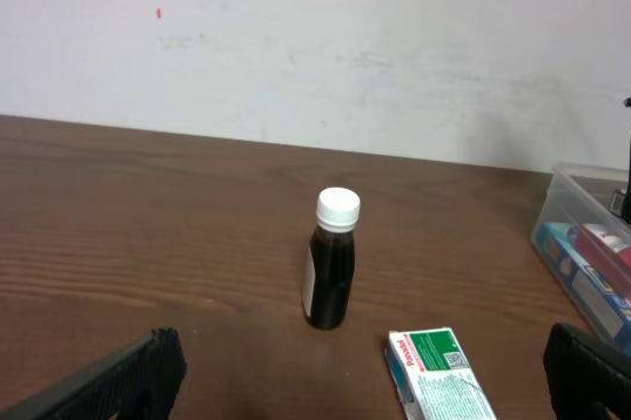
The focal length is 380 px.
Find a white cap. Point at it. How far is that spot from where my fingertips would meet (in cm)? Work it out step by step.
Where the fingertips would meet: pixel (350, 345), depth ≈ 9.5 cm
White cap: pixel (337, 209), depth ≈ 25.9 cm
Ahead = object depth - fingertip depth = 25.9 - 9.5 = 16.4 cm
Right of the fingertips ≈ -1.0 cm
Down from the fingertips ≈ -3.4 cm
Total distance = √(ahead² + right² + down²) = √(16.4² + (-1.0)² + (-3.4)²) = 16.8 cm
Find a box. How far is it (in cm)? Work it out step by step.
Position in the image: (440, 391)
Opposite edges: (398, 392), (468, 365)
Span in pixels = √((468 - 398)² + (392 - 365)²) = 75 px
Real span ≈ 5.1 cm
Depth = focal length × real span / span in pixels = 380 × 5.1 / 75 = 25.8 cm
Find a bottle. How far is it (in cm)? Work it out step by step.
Position in the image: (330, 262)
Opposite edges: (307, 255), (354, 261)
Span in pixels = √((354 - 307)² + (261 - 255)²) = 47 px
Real span ≈ 3.5 cm
Depth = focal length × real span / span in pixels = 380 × 3.5 / 47 = 28.3 cm
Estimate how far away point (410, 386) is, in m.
0.25
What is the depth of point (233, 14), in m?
0.51
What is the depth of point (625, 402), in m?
0.07
